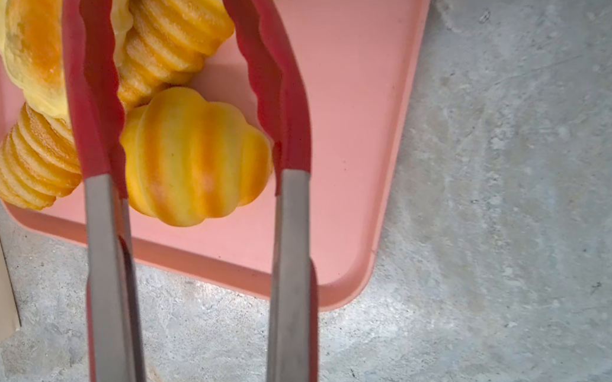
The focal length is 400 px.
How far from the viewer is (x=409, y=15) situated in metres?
0.199

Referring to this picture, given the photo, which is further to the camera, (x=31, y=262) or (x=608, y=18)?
(x=31, y=262)

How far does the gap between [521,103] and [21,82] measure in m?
0.234

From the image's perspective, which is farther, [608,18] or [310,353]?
[608,18]

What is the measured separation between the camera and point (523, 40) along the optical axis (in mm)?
200

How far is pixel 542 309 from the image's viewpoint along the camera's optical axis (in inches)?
8.92

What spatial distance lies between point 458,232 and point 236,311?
0.446ft

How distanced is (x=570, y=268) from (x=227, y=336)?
18.7 centimetres

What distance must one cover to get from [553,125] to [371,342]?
0.443 feet

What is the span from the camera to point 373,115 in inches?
8.38

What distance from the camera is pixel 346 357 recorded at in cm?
25.2

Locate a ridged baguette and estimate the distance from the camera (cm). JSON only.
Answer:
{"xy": [198, 1], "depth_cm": 18.6}

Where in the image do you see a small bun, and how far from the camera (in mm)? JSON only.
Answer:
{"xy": [192, 158], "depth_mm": 186}

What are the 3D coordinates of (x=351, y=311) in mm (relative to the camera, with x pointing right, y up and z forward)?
(23, -66, 245)

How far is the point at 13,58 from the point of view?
6.44 inches

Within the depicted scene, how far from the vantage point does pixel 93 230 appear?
7.4cm

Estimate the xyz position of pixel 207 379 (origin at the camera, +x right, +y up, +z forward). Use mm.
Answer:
(-72, -126, 277)

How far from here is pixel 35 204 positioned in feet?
0.766

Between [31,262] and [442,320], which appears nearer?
[442,320]
